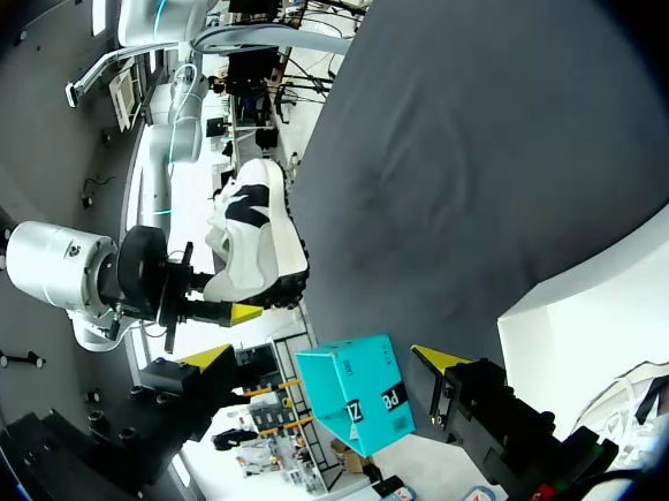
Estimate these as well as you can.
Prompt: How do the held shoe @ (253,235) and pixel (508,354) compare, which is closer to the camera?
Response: Going with pixel (508,354).

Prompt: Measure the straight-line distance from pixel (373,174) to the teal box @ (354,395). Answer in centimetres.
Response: ~49.8 centimetres

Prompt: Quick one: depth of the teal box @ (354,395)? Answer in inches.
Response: Roughly 18.6 inches from the viewpoint.

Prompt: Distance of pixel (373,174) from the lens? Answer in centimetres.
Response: That's 52.6 centimetres.

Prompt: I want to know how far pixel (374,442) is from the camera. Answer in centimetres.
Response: The depth is 43.7 centimetres.

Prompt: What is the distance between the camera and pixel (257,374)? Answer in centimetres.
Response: 222.3 centimetres from the camera.

